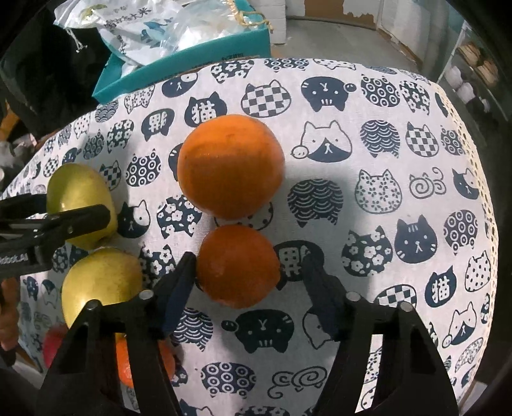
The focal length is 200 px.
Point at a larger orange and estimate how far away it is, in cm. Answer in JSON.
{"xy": [232, 159], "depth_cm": 9.5}
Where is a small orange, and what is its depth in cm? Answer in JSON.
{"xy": [239, 265], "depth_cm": 9.4}
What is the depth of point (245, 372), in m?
0.104
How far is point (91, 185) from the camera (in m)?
0.115
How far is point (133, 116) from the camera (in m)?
0.168
